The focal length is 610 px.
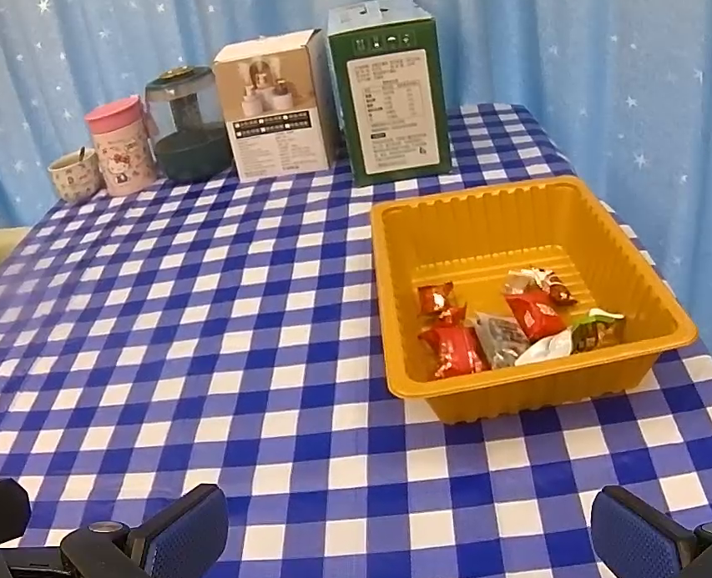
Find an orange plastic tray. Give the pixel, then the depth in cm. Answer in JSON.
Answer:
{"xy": [477, 209], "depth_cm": 60.5}

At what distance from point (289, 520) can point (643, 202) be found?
36.89 inches

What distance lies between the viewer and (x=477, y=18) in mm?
934

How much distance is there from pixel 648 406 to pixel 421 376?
0.17 metres

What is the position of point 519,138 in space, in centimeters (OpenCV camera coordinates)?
(22.9, -21.7, 85.3)

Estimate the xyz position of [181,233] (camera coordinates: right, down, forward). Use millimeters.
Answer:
(-225, -74, 786)

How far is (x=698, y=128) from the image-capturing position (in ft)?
3.11

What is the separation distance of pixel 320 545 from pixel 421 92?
0.55m

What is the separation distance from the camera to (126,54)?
117.2 cm

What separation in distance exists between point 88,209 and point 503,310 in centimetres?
69.4

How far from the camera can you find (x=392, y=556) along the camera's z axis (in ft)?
1.19

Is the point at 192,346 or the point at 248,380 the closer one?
the point at 248,380

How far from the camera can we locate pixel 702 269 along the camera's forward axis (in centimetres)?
112.7

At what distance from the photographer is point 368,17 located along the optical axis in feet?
2.52

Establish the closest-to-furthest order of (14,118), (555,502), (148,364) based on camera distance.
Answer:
(555,502) < (148,364) < (14,118)

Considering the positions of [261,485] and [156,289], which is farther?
[156,289]

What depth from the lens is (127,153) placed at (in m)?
0.92

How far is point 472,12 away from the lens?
3.032 ft
